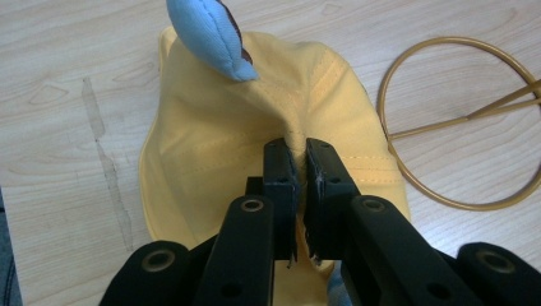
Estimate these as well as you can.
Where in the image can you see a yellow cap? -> (211, 128)
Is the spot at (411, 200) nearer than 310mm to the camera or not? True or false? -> True.
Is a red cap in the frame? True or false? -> False.
